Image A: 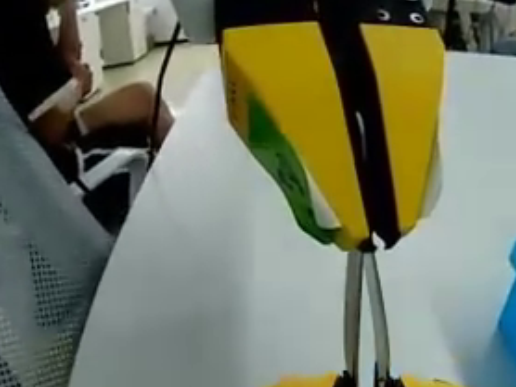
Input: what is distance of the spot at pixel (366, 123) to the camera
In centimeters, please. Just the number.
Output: 7.9
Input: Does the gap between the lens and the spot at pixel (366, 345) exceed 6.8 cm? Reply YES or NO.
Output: YES
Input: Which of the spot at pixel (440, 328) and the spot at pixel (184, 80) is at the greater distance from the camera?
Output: spot at pixel (184, 80)
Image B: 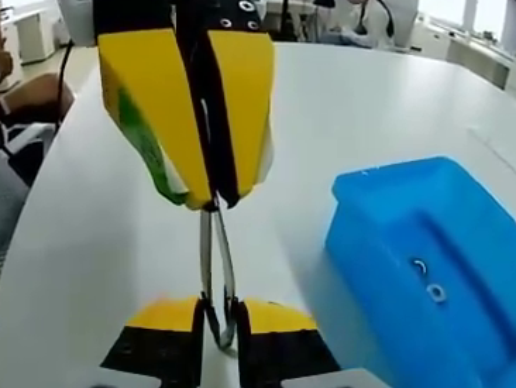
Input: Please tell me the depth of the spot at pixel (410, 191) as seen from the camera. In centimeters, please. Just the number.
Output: 20.3
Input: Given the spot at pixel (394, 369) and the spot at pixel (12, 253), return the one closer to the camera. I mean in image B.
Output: spot at pixel (394, 369)
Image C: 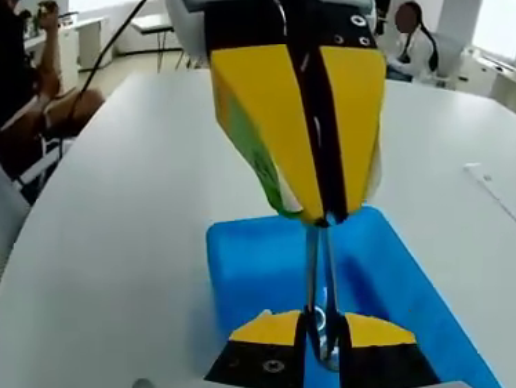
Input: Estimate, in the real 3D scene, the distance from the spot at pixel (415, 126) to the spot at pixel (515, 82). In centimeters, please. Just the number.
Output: 283.7
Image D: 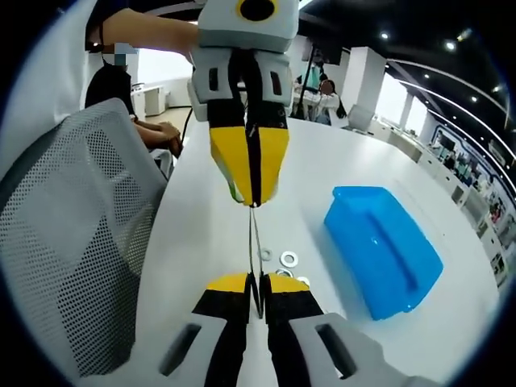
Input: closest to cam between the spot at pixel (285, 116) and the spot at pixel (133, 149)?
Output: spot at pixel (285, 116)
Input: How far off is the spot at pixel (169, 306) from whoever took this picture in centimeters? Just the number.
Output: 11.0
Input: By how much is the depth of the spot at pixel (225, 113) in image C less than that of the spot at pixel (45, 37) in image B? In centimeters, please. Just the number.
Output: 264.9
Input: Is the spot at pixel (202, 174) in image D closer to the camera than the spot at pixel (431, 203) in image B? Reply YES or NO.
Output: NO
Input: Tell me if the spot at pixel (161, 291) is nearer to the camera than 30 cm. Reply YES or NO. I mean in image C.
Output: YES
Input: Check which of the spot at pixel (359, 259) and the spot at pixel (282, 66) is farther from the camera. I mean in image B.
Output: spot at pixel (282, 66)
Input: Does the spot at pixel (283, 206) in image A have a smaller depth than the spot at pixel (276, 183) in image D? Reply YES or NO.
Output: NO
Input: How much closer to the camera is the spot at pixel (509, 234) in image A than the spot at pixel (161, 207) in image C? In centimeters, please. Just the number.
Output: 5.4
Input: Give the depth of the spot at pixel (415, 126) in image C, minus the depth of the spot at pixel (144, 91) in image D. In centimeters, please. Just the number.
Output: -195.2
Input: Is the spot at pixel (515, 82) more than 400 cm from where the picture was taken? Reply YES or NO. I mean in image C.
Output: NO
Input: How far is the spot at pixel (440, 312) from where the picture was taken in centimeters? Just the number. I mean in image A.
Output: 17.8
